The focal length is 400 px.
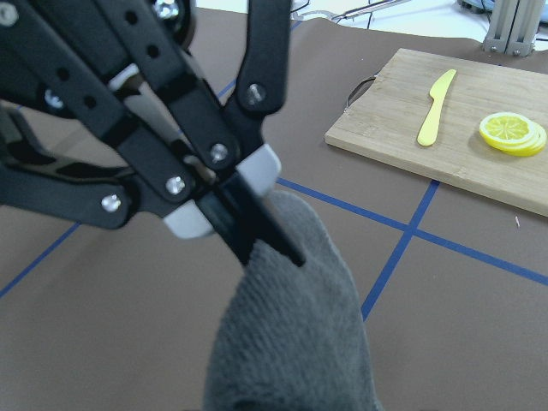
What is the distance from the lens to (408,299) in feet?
1.293

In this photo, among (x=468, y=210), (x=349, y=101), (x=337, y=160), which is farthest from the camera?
(x=349, y=101)

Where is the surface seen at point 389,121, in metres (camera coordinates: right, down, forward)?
(0.157, -0.115, 0.546)

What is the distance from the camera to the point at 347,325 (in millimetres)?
158

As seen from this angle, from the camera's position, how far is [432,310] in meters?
0.382

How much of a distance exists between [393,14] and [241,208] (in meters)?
0.829

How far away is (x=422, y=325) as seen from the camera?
0.375 meters

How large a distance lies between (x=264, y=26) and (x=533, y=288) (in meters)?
0.388

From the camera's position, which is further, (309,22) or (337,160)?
(309,22)

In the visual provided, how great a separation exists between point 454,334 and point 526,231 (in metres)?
0.145

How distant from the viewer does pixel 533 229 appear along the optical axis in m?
0.417

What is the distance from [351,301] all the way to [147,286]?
0.353m

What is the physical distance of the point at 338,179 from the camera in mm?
515

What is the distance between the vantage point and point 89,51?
0.107 m

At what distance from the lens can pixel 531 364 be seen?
1.103ft

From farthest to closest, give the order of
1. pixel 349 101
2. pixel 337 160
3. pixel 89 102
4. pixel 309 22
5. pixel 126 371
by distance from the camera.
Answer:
pixel 309 22 → pixel 349 101 → pixel 337 160 → pixel 126 371 → pixel 89 102

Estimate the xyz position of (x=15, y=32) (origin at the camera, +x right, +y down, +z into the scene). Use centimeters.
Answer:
(-6.7, -4.4, 10.1)

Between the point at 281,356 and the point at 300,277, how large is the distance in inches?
1.09

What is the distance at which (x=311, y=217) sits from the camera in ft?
0.568

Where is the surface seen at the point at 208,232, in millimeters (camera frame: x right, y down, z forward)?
(-22, 9, 128)

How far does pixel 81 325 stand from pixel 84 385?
70 mm

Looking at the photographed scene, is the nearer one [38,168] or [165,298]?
[38,168]

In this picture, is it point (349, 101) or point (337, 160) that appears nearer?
point (337, 160)
